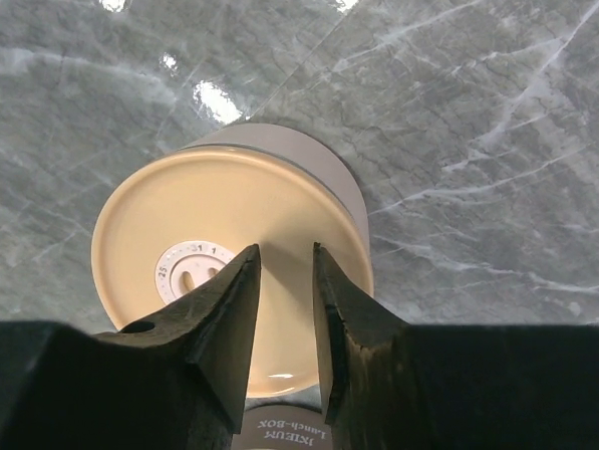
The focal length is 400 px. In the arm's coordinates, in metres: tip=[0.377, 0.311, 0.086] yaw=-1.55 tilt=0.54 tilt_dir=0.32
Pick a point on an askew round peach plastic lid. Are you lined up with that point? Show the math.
Askew round peach plastic lid: at (263, 184)
Spot straight below the gripper: (285, 253)
Gap right in the image ≈ -0.006 m
Gap up in the image ≈ 0.028 m
Image right, in the arm's axes = (cos(yaw), sin(yaw)) = (cos(-1.55), sin(-1.55)) = (0.021, -1.000)
Image up, in the arm's axes = (-sin(yaw), cos(yaw)) = (1.000, 0.021)
Move = gap right × image right + gap up × image up = -0.006 × (0.021, -1.000) + 0.028 × (1.000, 0.021) = (0.028, 0.007) m
New position = tip + move = (0.377, 0.311) + (0.028, 0.007) = (0.405, 0.318) m
Distance to move = √(0.028² + 0.007²) = 0.029 m
Lined up (within 0.02 m)? 0.029 ≥ 0.02, so no
